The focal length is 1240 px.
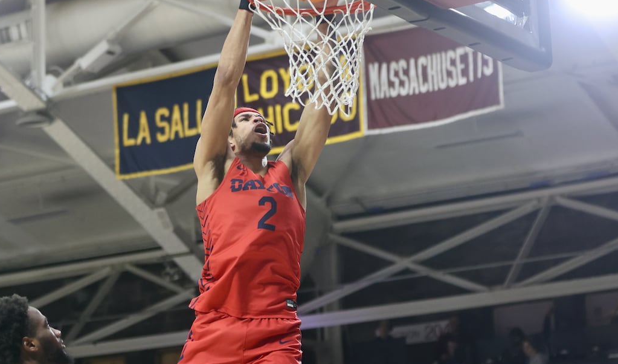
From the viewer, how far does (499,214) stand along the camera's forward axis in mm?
19017

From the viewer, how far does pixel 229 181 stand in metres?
5.17

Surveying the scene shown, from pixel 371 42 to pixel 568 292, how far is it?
20.6 feet

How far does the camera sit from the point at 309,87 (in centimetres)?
584

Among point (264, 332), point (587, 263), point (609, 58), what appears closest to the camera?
point (264, 332)

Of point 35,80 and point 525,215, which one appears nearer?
point 35,80

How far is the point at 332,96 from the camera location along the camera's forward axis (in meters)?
5.49

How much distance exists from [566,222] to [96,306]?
788cm

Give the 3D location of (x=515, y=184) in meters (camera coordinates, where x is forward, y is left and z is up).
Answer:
(18.52, -3.06, -0.04)

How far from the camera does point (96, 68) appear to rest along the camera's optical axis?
48.1 feet

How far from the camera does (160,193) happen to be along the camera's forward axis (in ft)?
53.4

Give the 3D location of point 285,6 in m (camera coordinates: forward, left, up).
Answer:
(5.74, 0.11, 0.81)

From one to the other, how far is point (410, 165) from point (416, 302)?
2.04m

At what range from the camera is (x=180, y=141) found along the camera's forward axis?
44.2 feet

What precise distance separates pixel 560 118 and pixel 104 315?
876 cm

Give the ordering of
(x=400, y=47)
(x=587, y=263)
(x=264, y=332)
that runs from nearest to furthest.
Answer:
(x=264, y=332) → (x=400, y=47) → (x=587, y=263)

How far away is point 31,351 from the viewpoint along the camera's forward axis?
4547 mm

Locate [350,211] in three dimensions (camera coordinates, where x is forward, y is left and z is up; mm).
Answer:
(19638, -650, -475)

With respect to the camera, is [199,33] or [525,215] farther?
[525,215]

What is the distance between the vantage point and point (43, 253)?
69.2ft

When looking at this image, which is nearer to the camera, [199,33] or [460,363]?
[199,33]

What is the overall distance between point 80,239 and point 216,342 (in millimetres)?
16225

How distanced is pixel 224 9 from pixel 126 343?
7.15m
